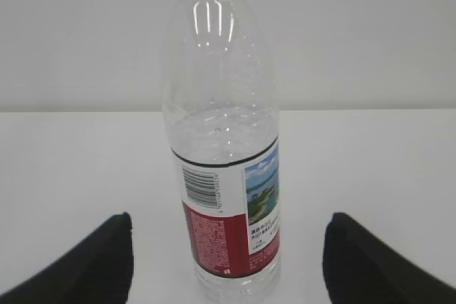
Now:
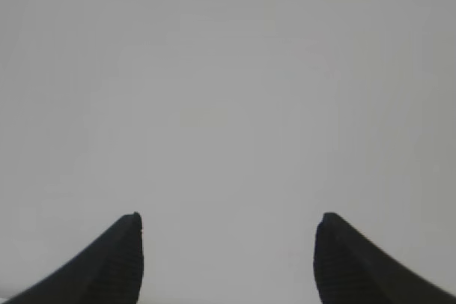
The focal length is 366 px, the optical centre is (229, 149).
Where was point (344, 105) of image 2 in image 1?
out of view
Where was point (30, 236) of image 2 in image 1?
out of view
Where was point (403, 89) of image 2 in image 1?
out of view
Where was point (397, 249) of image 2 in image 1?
[365, 12]
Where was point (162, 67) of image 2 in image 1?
out of view
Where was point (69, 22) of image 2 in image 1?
out of view
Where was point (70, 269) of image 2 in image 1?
on the gripper
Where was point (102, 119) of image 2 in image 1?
out of view
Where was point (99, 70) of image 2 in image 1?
out of view
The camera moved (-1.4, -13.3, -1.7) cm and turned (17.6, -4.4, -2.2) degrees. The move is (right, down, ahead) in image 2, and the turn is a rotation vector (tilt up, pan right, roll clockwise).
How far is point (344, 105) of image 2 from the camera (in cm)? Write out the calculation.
Same point in image 1: out of view, so can't triangulate
Estimated depth ~ 38.8 cm
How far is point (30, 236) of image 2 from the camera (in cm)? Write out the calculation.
Same point in image 1: out of view, so can't triangulate
Estimated depth ~ 52.7 cm
